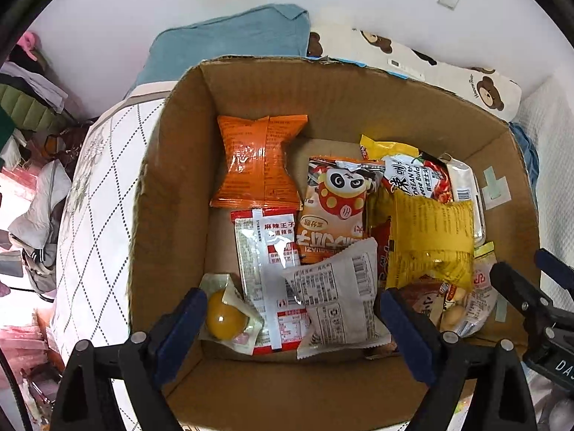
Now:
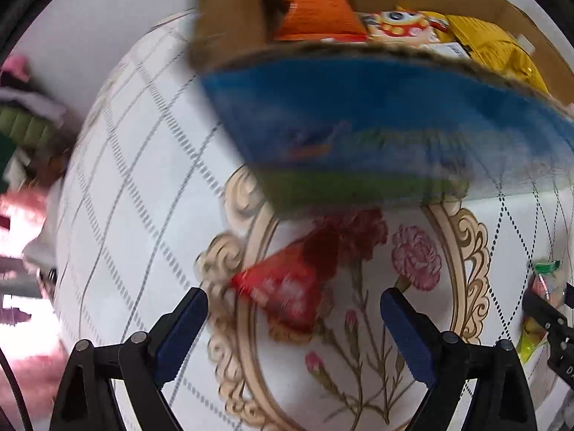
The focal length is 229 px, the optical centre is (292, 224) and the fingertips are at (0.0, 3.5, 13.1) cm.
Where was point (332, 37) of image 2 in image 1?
[260, 209]
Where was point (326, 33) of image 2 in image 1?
[257, 201]
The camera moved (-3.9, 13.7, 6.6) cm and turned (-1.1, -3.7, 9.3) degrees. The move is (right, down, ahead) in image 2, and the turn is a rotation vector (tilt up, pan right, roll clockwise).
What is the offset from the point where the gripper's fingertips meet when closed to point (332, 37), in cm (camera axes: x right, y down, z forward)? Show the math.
Match in image 1: (260, 209)
Lens distortion: too large to triangulate
Depth by eye ≈ 13.6 cm
Right of the camera ≈ 3.1 cm
Down from the camera ≈ -14.9 cm
From the fingertips = (right, down, depth) - fingertips = (3.1, -14.9, 13.6) - (0.0, 3.5, 13.1) = (3.1, -18.4, 0.5) cm
If I closed now, would that point be between the fingertips? no
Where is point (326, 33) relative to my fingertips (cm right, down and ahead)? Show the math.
Match in image 1: (257, 201)
Lens distortion: too large to triangulate
Depth by eye ≈ 13.7 cm
Right of the camera ≈ 2.8 cm
Down from the camera ≈ -15.5 cm
From the fingertips = (right, down, depth) - fingertips = (2.8, -15.5, 13.7) - (0.0, 3.5, 13.1) = (2.8, -19.0, 0.6) cm
If I closed now, would that point be between the fingertips? no
